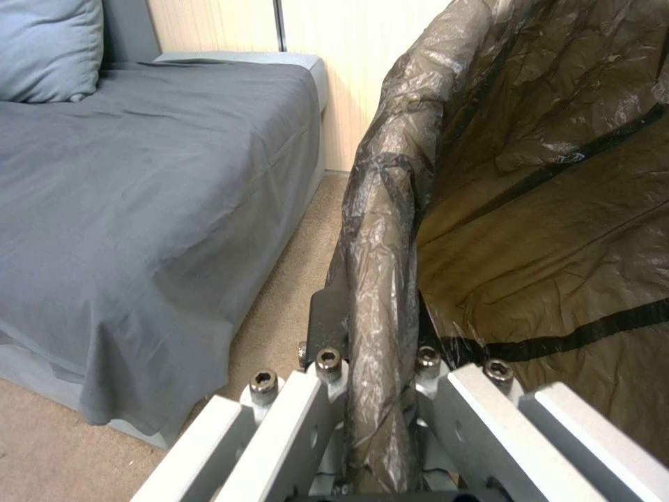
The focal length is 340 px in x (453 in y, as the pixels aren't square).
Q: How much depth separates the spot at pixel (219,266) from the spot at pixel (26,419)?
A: 8.6 centimeters
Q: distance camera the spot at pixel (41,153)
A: 59.8 centimeters
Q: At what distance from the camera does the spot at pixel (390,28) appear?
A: 87.7 centimeters
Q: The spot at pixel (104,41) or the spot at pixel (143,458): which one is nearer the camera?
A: the spot at pixel (143,458)
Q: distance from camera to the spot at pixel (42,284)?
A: 37.8 centimeters
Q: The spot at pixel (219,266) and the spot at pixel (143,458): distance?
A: 27.8 centimeters
